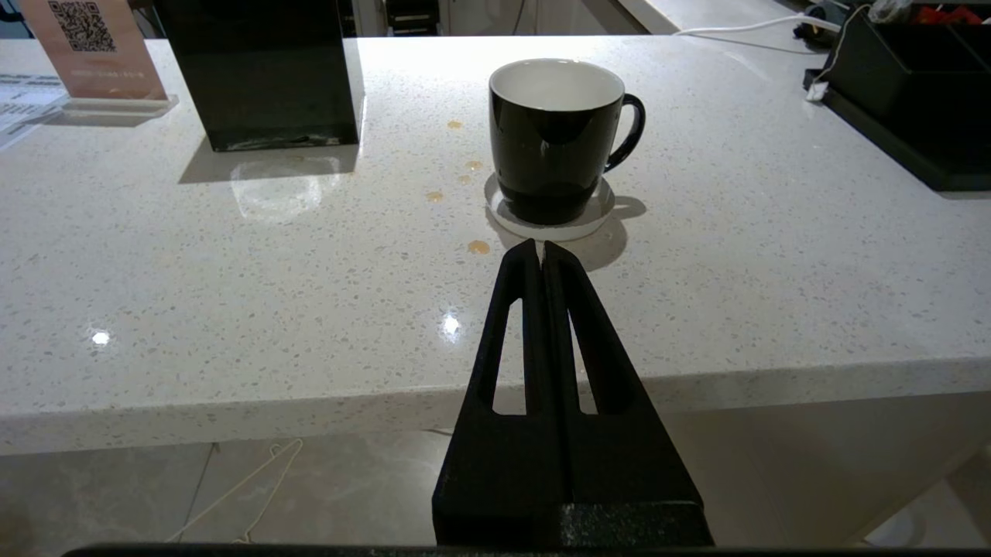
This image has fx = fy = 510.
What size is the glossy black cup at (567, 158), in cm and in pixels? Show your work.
Physical size ≈ 12.3 cm
Endpoints: (567, 59), (567, 221)
Size in pixels = 221 − 59 = 162 px
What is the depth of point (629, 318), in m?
0.320
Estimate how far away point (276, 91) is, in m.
0.438
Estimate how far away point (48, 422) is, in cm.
26.7
